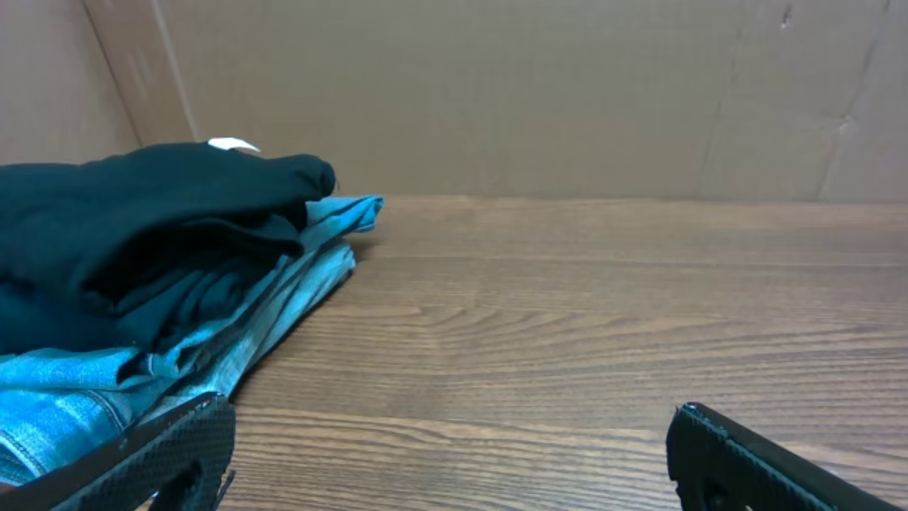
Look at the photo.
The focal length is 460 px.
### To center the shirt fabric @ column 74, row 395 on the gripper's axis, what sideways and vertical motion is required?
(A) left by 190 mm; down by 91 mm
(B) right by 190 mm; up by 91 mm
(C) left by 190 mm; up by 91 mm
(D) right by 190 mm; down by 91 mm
(A)

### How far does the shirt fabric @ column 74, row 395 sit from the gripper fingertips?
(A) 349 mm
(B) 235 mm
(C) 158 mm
(B)

